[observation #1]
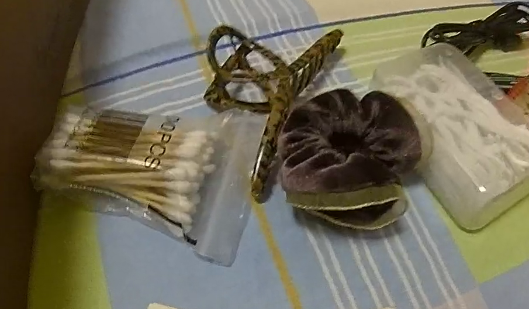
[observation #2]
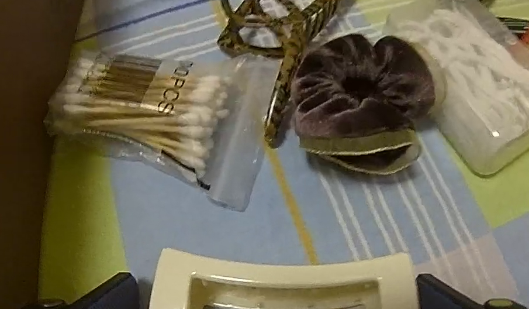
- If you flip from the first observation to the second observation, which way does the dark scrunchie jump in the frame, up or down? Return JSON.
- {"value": "up"}
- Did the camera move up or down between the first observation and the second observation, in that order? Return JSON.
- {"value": "down"}
